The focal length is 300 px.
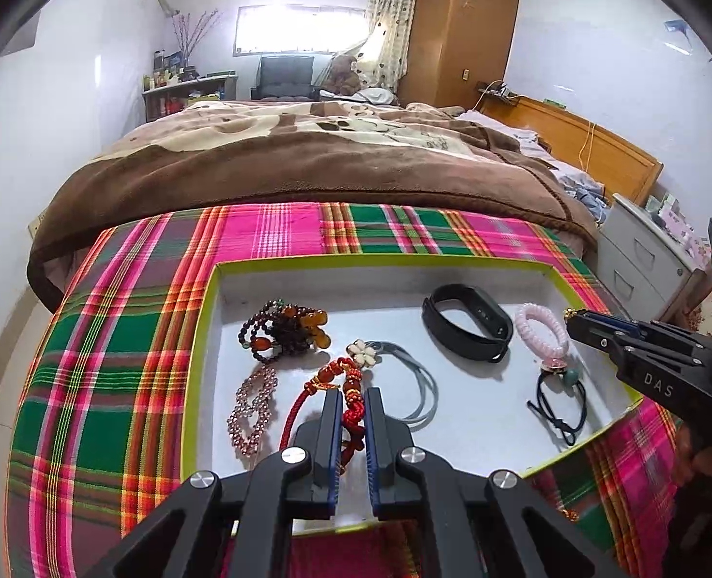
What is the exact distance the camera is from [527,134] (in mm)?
1363

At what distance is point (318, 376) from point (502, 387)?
0.384 feet

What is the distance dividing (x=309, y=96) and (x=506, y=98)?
1.517 m

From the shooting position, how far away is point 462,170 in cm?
72.7

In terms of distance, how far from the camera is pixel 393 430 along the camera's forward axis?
0.089 meters

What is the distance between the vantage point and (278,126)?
0.811 m

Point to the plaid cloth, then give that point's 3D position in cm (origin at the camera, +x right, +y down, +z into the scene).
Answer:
[116, 350], at (-15.9, 3.6, 14.7)

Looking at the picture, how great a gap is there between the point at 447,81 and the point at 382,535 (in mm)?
2396

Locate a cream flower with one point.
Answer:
(362,354)

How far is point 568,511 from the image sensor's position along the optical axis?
10.1 centimetres

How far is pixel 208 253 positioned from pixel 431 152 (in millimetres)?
783

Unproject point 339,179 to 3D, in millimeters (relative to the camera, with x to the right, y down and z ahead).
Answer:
(-34, -230, 595)

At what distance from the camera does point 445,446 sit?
5.26 inches

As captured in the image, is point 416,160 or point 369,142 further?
point 369,142

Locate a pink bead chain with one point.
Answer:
(254, 413)

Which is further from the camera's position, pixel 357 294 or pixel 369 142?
pixel 369 142

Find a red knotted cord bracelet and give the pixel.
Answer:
[339,384]

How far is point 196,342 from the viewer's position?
0.128m

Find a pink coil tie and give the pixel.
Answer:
(542,328)

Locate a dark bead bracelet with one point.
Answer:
[281, 328]

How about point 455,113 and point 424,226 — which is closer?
point 424,226

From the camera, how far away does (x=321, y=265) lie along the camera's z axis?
19.2 centimetres

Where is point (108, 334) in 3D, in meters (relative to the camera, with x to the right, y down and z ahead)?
(-0.174, 0.026, 0.154)
